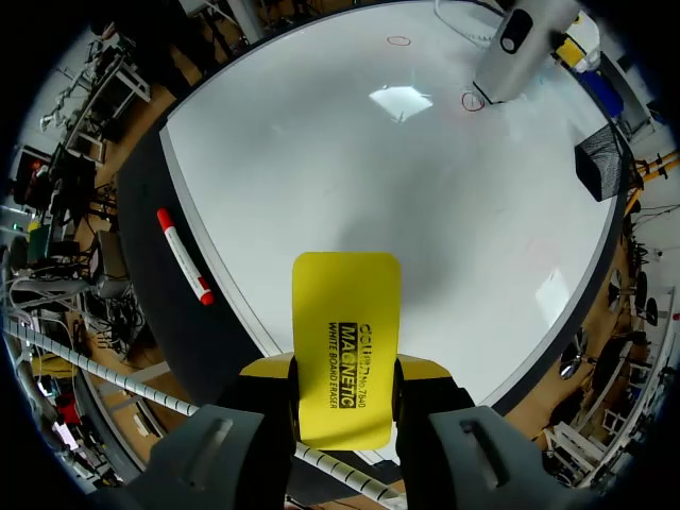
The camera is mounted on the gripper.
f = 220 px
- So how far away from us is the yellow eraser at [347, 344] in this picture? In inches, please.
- approximately 4 in
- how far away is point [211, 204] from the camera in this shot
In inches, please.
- approximately 8 in
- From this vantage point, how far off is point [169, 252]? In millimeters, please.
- approximately 208 mm
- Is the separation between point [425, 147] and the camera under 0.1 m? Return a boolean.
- false
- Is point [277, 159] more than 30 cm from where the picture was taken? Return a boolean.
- false
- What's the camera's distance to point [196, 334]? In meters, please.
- approximately 0.20 m
